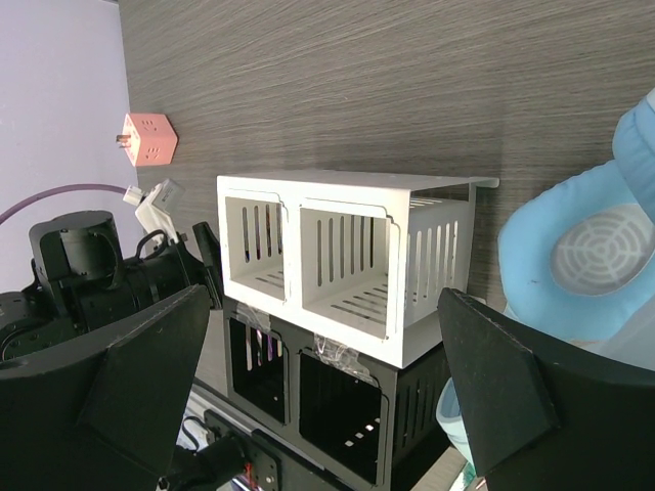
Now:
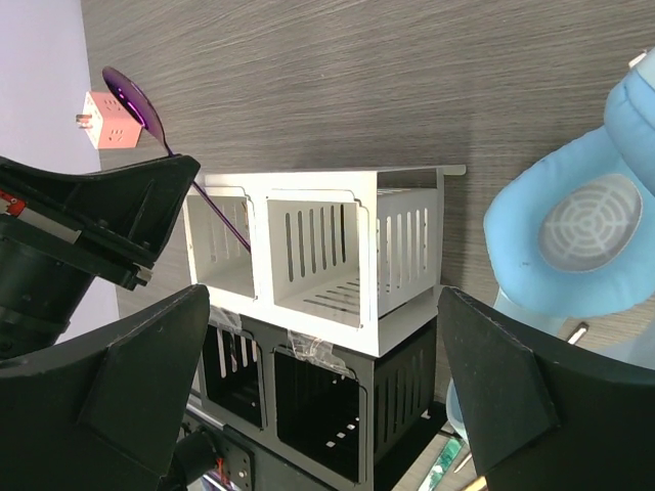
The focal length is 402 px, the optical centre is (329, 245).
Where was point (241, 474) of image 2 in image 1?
[268, 479]
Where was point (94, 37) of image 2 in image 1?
[133, 60]
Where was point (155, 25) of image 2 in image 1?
[188, 49]
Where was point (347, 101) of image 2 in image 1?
[370, 124]
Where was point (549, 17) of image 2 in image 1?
[566, 46]
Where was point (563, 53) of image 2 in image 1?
[581, 80]
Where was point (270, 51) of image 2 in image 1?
[296, 75]
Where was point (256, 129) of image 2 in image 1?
[283, 149]
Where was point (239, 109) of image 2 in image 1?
[267, 130]
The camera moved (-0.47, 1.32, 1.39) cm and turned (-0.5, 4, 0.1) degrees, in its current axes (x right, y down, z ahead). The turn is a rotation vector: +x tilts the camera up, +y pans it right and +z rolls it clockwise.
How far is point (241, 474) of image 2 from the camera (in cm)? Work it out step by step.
Match in image 1: (268, 479)
Lens distortion: small
With the camera's turn undone = (268, 479) rotated by (0.5, -4, -0.1) degrees = (240, 477)
Parallax in y = 477 − 474 = 3 px, too small to triangulate
Depth ≈ 57.6 cm
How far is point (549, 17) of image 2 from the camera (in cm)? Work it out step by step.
Match in image 1: (566, 46)
Lens distortion: small
With the camera's turn undone = (566, 46) rotated by (0.5, -4, -0.1) degrees = (530, 49)
Parallax in y = 49 − 17 = 32 px
Pixels from centre = 49 − 245 = -196 px
Depth = (focal length × move down − pixels from centre × move ahead) / parallax = (402 × 1.32 − (-196) × 1.39) / 32 = (530.64 − (-272.44)) / 32 = 803.08 / 32 = 25.1 cm
